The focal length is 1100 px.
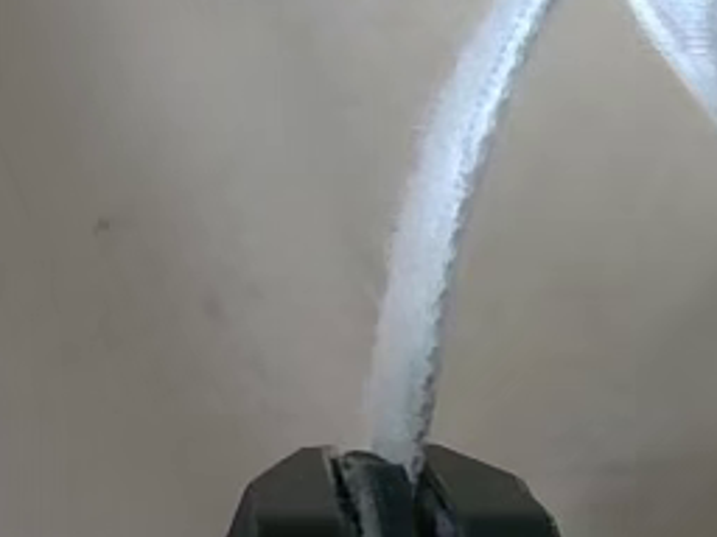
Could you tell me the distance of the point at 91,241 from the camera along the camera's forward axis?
0.162 meters

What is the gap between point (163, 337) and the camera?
0.148m

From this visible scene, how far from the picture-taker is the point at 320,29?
6.34 inches

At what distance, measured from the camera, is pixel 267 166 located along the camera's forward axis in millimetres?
153

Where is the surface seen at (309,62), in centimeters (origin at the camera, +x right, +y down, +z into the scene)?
(-0.7, -2.9, 15.9)

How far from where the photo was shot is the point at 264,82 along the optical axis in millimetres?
161

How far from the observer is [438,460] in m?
0.083

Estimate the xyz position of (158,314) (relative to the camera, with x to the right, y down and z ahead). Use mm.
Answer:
(-28, 6, 150)

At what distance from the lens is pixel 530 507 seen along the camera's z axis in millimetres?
75

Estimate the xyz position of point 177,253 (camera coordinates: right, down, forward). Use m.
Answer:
(-0.025, -0.002, 0.153)

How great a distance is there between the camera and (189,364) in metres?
0.144

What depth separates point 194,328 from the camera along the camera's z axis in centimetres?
14.6
